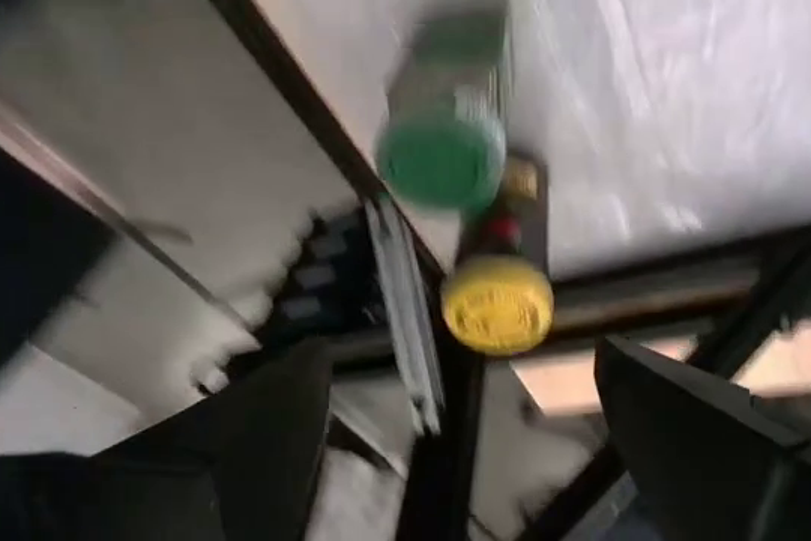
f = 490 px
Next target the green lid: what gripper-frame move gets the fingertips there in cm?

0.5cm left, then 3.5cm up, then 7.7cm forward

